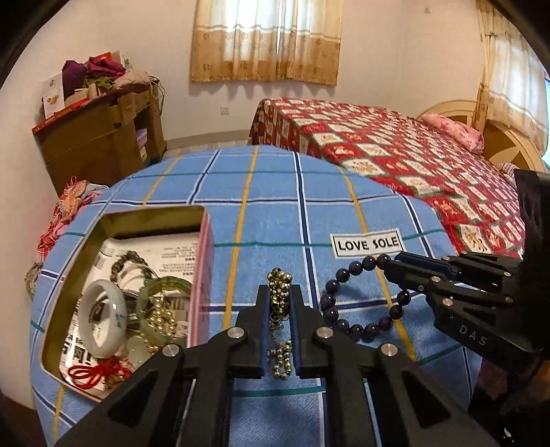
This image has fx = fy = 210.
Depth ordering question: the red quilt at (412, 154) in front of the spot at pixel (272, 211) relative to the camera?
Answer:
No
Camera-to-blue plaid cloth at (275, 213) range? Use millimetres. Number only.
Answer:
274
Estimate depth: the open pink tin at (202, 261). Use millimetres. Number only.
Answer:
169
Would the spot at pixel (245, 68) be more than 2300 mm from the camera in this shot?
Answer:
No
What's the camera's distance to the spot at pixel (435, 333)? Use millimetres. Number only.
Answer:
142
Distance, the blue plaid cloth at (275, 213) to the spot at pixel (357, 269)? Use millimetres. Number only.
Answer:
130
